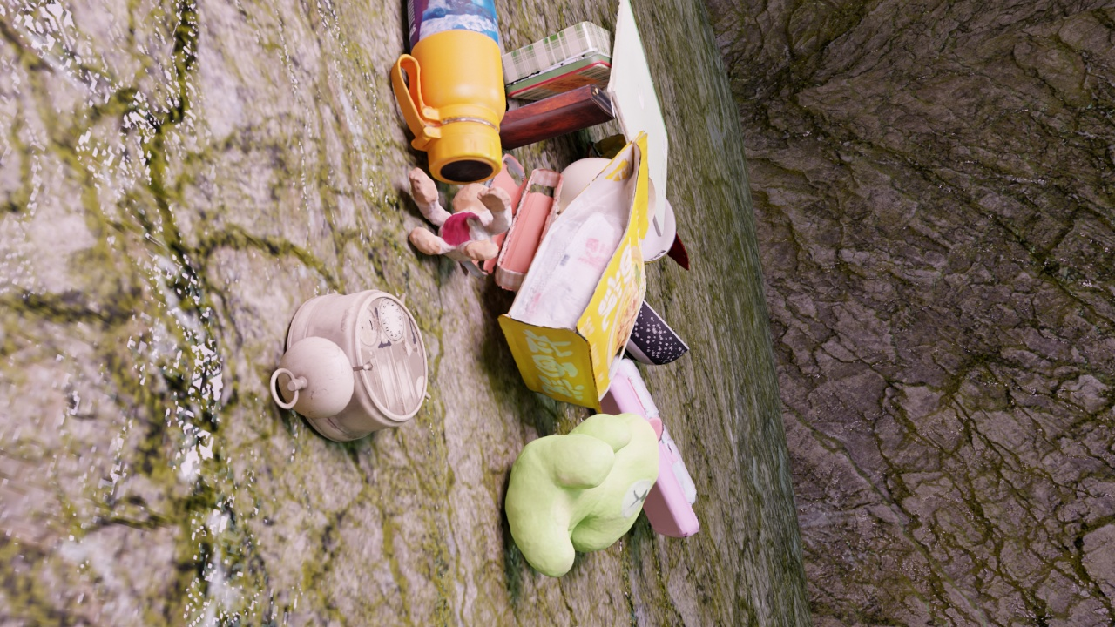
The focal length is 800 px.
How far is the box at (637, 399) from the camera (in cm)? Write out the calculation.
Opposite edges: (615, 363), (688, 537)
Real size ≈ 22.1 cm
Apparent size = sqrt((688 - 615)^2 + (537 - 363)^2) = 189 px
Distance = focal length * real size / apparent size = 800 * 22.1 / 189 = 93.5 cm
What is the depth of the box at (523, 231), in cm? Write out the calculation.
Opposite edges: (555, 171), (498, 286)
Real size ≈ 12.2 cm
Apparent size = sqrt((555 - 498)^2 + (286 - 171)^2) = 128 px
Distance = focal length * real size / apparent size = 800 * 12.2 / 128 = 76.2 cm
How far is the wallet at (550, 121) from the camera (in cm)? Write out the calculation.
Opposite edges: (499, 132), (611, 99)
Real size ≈ 11.5 cm
Apparent size = sqrt((611 - 499)^2 + (132 - 99)^2) = 117 px
Distance = focal length * real size / apparent size = 800 * 11.5 / 117 = 78.6 cm
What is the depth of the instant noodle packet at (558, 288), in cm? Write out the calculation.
Opposite edges: (643, 132), (536, 391)
Real size ≈ 25.9 cm
Apparent size = sqrt((643 - 536)^2 + (391 - 132)^2) = 280 px
Distance = focal length * real size / apparent size = 800 * 25.9 / 280 = 74.0 cm
